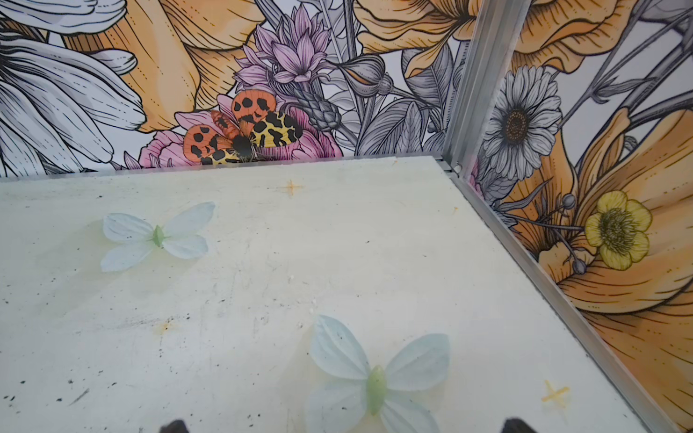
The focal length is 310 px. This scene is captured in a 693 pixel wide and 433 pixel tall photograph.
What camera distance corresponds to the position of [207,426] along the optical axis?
0.18 metres

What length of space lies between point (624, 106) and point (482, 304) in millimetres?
194

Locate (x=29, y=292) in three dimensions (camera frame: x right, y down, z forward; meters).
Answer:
(-0.251, 0.056, 0.243)

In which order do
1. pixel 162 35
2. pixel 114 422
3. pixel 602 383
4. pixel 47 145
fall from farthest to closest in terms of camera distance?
pixel 47 145 > pixel 162 35 > pixel 602 383 > pixel 114 422

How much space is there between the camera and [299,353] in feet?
0.71

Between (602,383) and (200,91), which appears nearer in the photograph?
(602,383)

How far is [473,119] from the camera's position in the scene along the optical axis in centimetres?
43.6

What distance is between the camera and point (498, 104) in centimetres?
40.1

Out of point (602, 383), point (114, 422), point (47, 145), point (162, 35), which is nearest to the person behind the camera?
point (114, 422)

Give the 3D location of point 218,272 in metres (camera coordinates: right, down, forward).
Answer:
(-0.111, 0.047, 0.267)

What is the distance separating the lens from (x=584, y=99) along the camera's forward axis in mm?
305

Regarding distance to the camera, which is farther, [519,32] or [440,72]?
[440,72]

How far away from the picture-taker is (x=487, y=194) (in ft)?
1.39

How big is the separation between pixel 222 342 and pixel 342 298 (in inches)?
3.74

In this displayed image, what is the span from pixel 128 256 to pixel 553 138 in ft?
1.39

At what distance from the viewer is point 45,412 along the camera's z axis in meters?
0.18

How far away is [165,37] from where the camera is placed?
35.3cm

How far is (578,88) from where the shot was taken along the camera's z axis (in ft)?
1.02

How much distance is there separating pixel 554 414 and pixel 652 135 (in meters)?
0.21

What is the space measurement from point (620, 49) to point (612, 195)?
4.38 inches

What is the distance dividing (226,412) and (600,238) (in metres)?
0.34

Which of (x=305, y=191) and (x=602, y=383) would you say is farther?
(x=305, y=191)

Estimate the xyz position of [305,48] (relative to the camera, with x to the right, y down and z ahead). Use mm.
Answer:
(-48, -179, 388)
